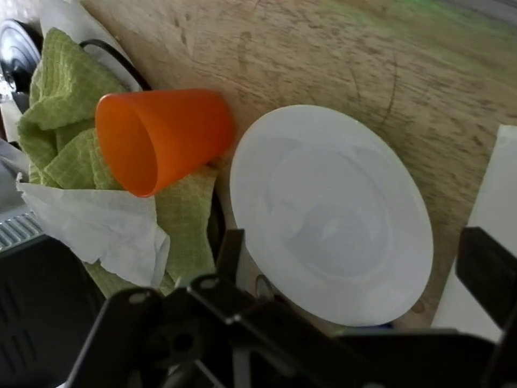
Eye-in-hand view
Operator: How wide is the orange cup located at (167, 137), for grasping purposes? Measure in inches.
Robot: 3 in
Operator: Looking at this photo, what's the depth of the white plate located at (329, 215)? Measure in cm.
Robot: 29 cm
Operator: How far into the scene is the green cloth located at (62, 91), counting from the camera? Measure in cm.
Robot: 39 cm
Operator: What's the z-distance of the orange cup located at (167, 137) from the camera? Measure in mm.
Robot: 265 mm
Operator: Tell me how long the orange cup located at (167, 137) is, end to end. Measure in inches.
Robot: 4 in
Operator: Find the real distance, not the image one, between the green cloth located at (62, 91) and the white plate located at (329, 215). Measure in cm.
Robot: 29 cm
